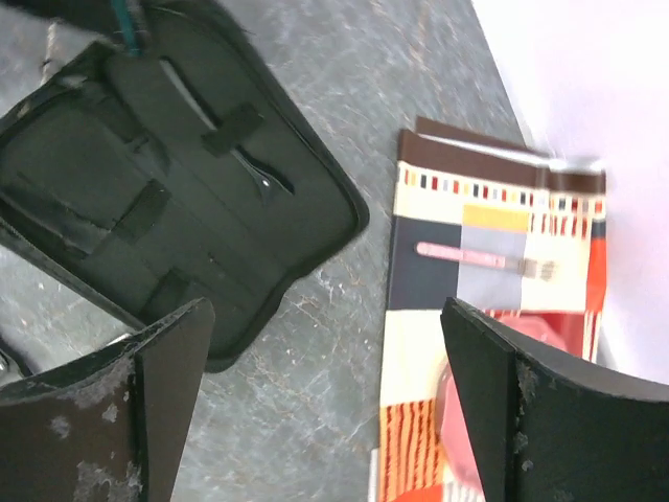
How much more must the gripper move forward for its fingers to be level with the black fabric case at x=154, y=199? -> 14.0 cm.
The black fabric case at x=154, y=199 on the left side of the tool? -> Yes.
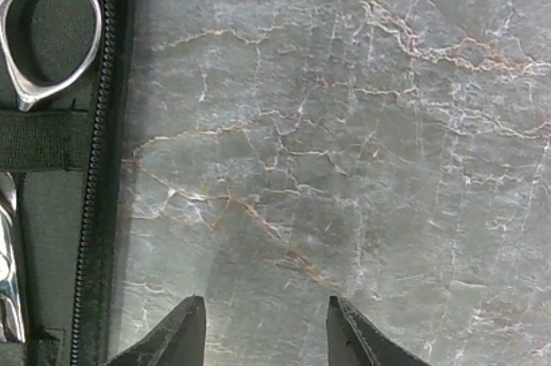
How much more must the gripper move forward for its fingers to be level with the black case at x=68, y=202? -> 2.2 cm.
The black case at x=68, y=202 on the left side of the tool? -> Yes.
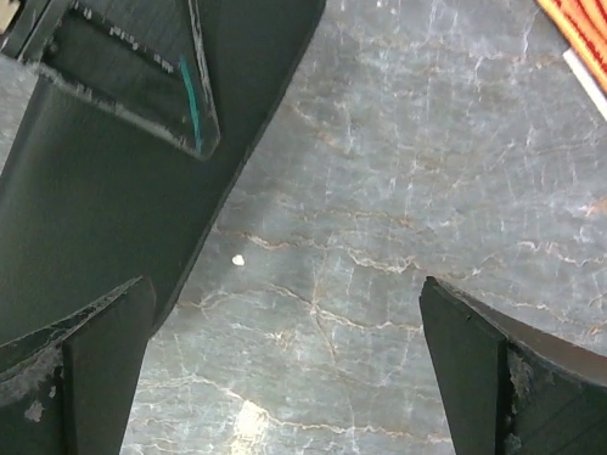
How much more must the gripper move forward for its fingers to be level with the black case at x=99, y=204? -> 5.7 cm.
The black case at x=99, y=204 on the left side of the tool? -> Yes.
